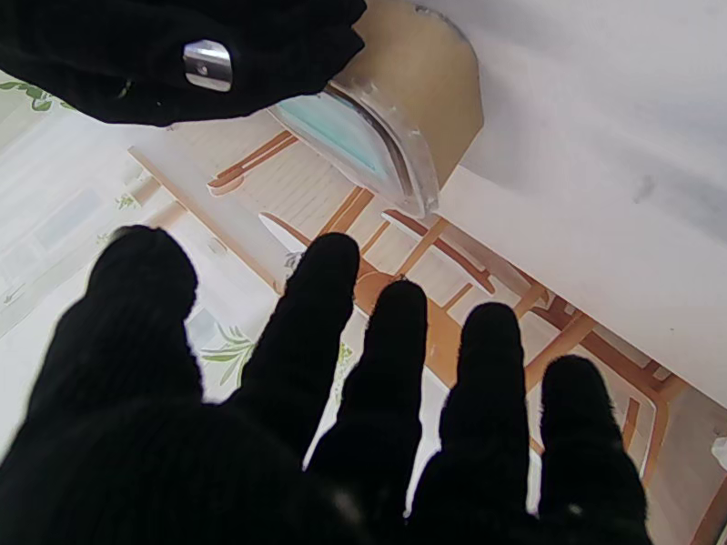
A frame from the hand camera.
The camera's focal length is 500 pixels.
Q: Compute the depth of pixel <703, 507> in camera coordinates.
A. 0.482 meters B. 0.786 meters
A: A
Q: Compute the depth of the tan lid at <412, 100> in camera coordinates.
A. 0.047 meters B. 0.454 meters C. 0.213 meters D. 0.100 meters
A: C
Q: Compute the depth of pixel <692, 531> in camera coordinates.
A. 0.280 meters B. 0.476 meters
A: B
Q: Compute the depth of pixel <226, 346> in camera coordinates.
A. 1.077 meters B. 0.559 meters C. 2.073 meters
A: B
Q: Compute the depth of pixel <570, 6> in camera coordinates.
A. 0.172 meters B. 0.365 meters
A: A
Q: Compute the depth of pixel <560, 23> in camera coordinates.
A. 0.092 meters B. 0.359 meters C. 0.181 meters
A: C
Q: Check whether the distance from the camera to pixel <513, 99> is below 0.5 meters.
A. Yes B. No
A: A
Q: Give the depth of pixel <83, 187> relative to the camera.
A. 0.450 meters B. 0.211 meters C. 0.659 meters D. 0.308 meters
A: C
